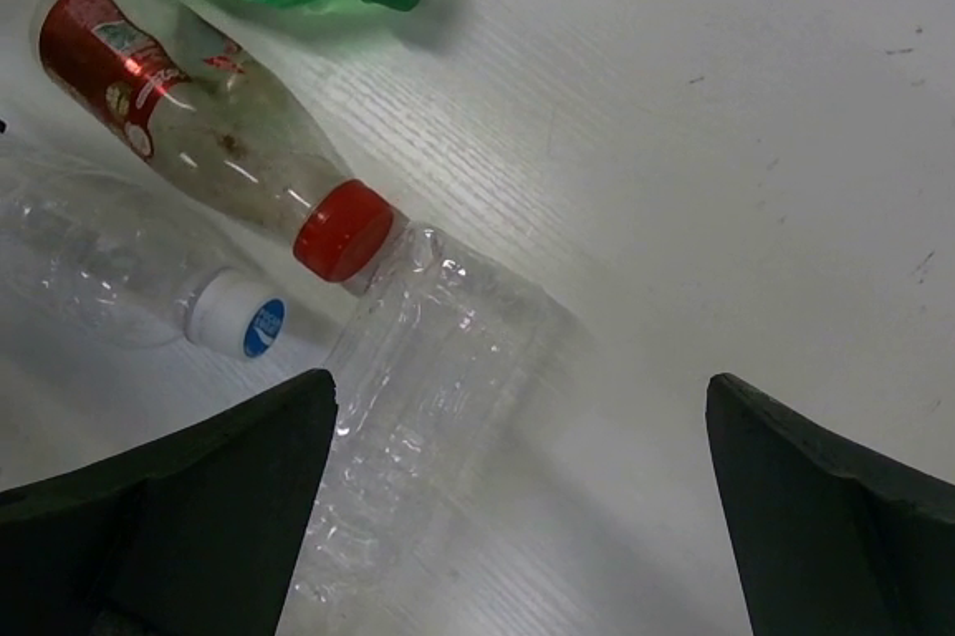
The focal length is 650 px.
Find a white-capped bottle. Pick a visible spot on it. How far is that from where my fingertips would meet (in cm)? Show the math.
Where the fingertips would meet: at (517, 387), depth ≈ 14.9 cm
White-capped bottle: at (121, 262), depth ≈ 26.0 cm
Forward = object depth − fingertip depth = 26.0 − 14.9 = 11.1 cm
Right of the fingertips ≈ -16.4 cm
Down from the fingertips ≈ -3.6 cm
Total distance = √(forward² + right² + down²) = √(11.1² + (-16.4)² + (-3.6)²) = 20.1 cm
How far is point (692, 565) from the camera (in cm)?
26.0
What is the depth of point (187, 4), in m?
0.289
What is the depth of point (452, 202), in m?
0.274
